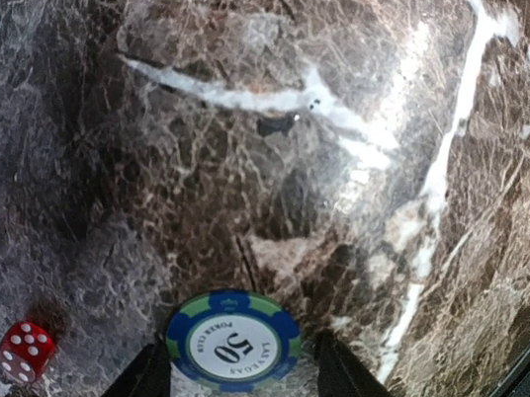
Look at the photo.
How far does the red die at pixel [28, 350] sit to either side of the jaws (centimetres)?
left: 6.8 centimetres
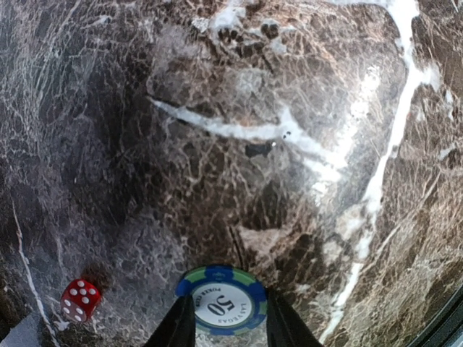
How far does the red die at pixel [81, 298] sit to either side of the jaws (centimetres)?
left: 6.9 centimetres
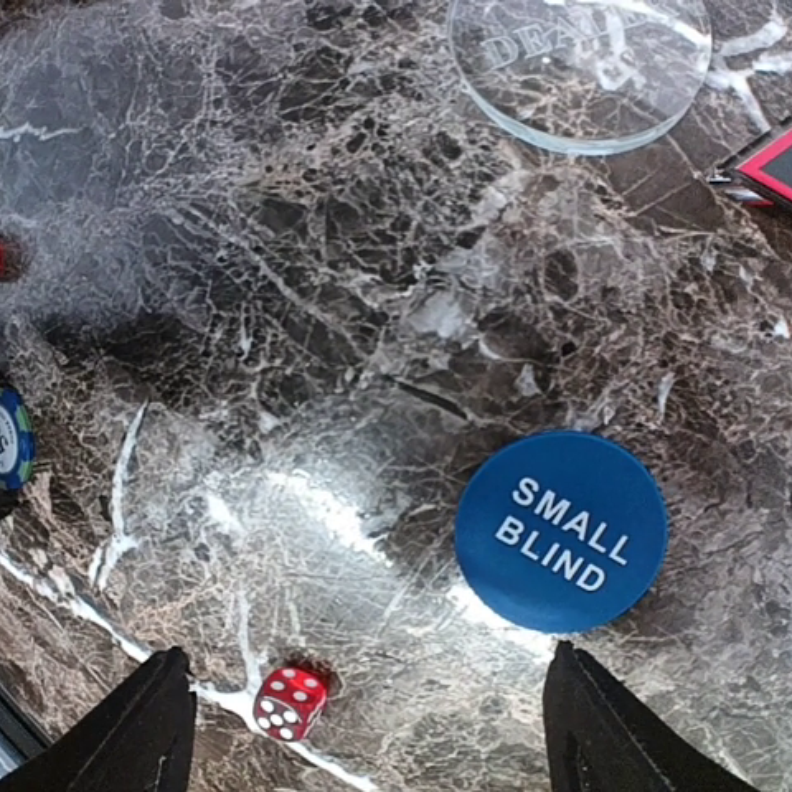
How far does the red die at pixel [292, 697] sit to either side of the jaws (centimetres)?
left: 2.0 centimetres
